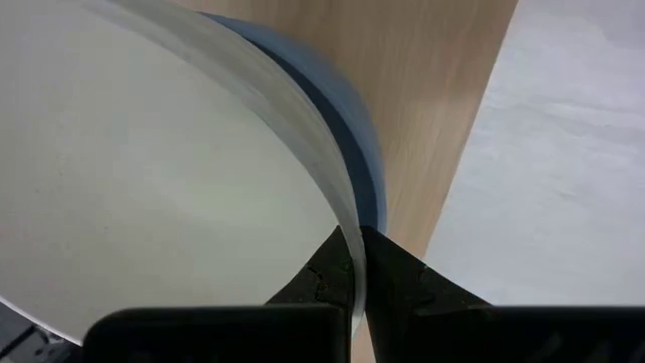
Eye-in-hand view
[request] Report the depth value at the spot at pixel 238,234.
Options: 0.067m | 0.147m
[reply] 0.147m
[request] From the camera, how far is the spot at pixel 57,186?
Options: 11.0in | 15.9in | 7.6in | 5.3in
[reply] 5.3in
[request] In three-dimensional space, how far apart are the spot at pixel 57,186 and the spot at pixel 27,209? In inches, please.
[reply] 0.5in
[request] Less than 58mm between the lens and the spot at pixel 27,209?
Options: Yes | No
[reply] No
